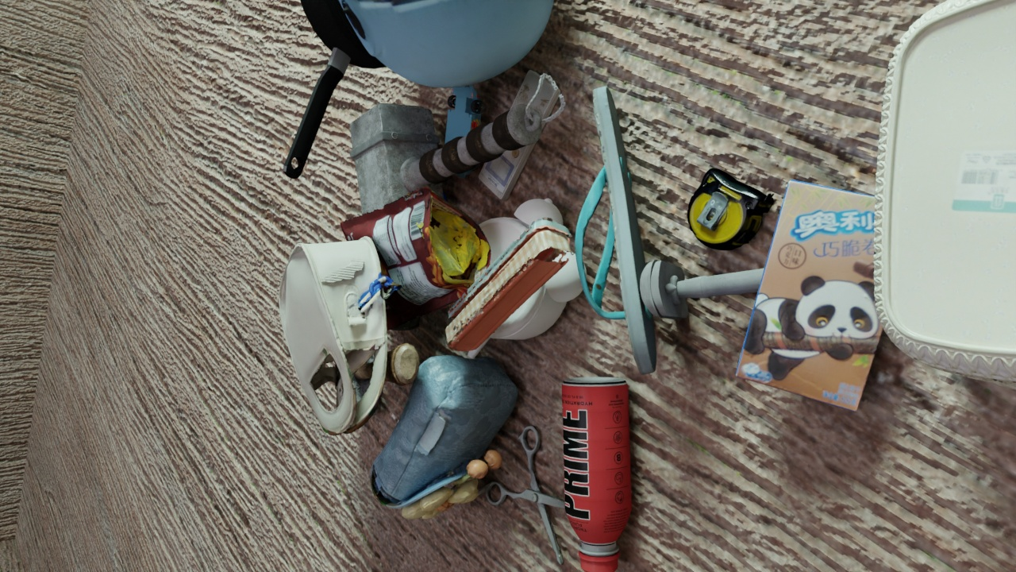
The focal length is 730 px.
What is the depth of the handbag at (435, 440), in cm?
79.5
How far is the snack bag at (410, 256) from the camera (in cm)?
77.6
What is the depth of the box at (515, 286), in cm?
67.0
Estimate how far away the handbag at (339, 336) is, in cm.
79.0
